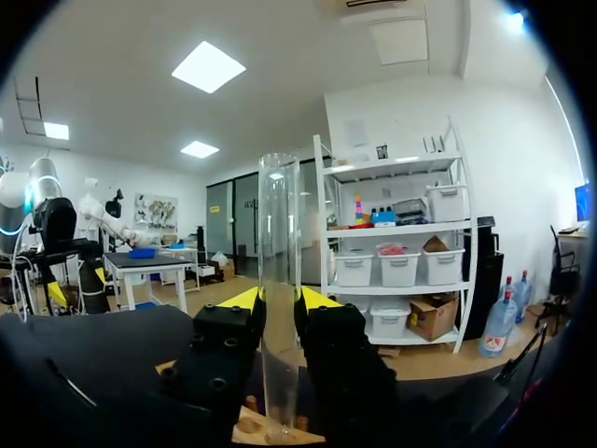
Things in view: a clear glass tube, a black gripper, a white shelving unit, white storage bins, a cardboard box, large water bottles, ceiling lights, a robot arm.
Query: Has the upright test tube at pixel (278,243) got more than 0.2 feet of space between it and the camera? Write 1 for yes and 0 for no.
Result: 1
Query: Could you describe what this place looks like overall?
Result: It looks like a bright robotics lab or workshop with white walls and square ceiling lights. There is a white shelving unit full of bins and supplies, with large water bottles on the floor to its right and robot arms and a work table off to the left. In the foreground, a black gripper is positioned over a dark surface.
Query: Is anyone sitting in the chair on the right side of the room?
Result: No, it's empty.
Query: For this image, determine the depth of the spot at pixel (152,126). Spell it out.
Result: Eight feet
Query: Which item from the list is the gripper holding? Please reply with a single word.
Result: Tube
